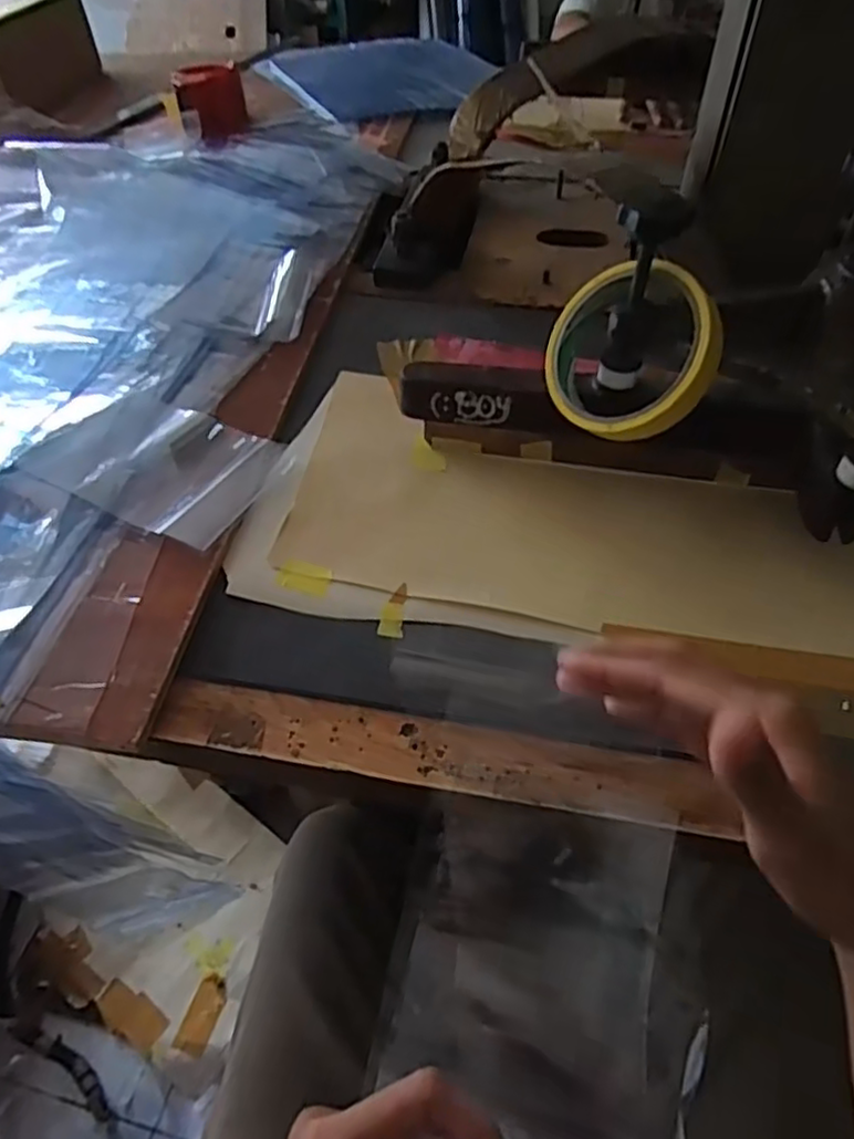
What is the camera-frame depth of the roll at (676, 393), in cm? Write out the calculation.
Edges: (628, 260), (628, 442)
Actual span across the line of sight: about 9.7 cm
Apparent span = 442 - 260 = 182 px
Focal length: about 710 px
Distance = focal length * actual span / apparent span = 710 * 9.7 / 182 = 37.8 cm
